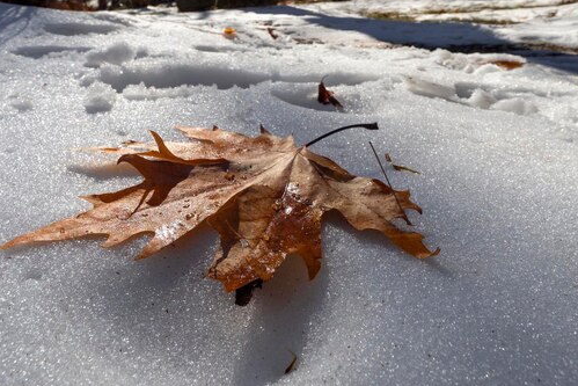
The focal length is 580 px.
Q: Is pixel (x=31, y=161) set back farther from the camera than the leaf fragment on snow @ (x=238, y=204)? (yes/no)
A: Yes
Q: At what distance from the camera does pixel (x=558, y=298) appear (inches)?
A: From the lens, pixel (x=558, y=298) is about 7.7 in away.
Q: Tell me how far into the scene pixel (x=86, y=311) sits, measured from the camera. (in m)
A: The range from the camera to pixel (x=86, y=311) is 0.190 m.
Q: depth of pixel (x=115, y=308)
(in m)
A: In camera coordinates, pixel (x=115, y=308) has a depth of 0.191 m.
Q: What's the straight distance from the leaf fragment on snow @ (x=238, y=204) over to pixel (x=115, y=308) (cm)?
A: The distance of the leaf fragment on snow @ (x=238, y=204) from pixel (x=115, y=308) is about 6.2 cm.
